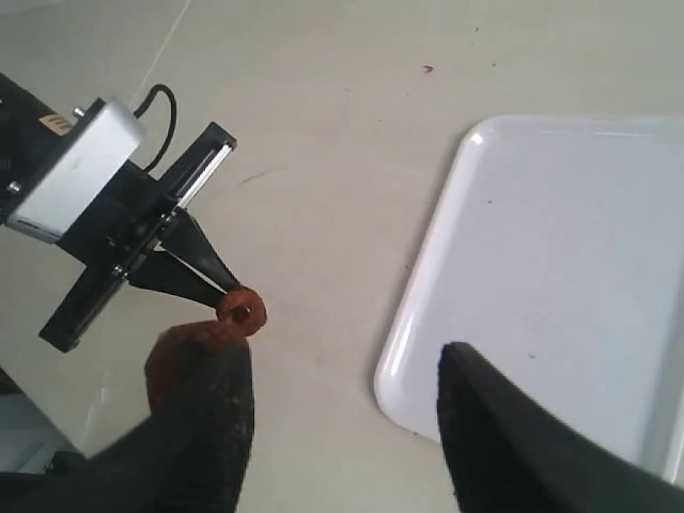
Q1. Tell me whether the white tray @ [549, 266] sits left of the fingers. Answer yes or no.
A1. No

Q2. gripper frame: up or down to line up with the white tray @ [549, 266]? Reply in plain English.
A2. In the gripper's own frame, pointing straight at the white tray @ [549, 266] requires the gripper to move down.

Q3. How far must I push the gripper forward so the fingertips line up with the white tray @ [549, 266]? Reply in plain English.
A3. The remaining forward travel before the fingers are even with the white tray @ [549, 266] is 24.4 centimetres.

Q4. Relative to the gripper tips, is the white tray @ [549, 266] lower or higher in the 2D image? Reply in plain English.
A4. In the 2D image, the white tray @ [549, 266] appears higher than the gripper tips.

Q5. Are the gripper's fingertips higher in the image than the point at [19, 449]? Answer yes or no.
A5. Yes.

